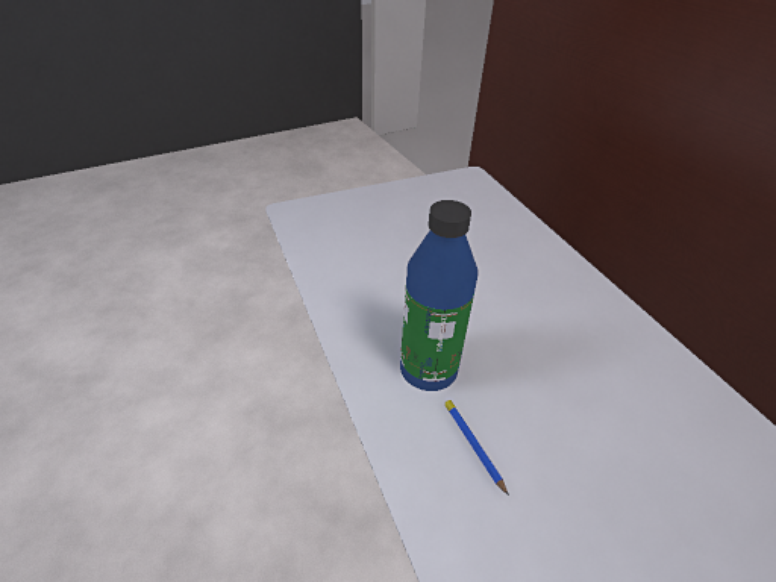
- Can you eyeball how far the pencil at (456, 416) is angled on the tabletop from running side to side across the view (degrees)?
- About 65°.
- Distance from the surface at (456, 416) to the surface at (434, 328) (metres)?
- About 0.087 m.
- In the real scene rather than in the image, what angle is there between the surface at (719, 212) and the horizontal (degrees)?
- About 90°.
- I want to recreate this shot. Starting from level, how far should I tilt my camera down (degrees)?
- About 42°.
